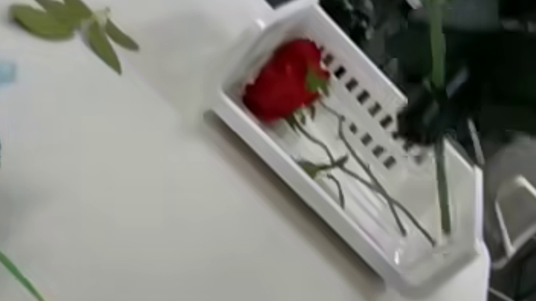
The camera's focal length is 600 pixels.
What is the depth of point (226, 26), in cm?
89.2
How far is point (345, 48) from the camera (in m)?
0.876
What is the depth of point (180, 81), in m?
0.707
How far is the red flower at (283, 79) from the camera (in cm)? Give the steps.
Physical size ≈ 7.4 cm
Edge pixels: (267, 62), (309, 105)
Apparent size = √((309 − 267)² + (105 − 62)²) = 60 px
Distance = focal length × physical size / apparent size = 600 × 7.4 / 60 = 74.0 cm
